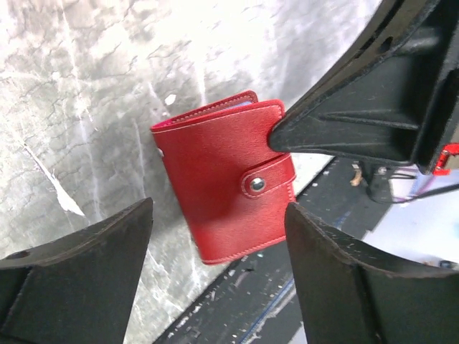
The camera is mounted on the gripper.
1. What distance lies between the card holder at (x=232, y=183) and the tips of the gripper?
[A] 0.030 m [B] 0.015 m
[A] 0.030 m
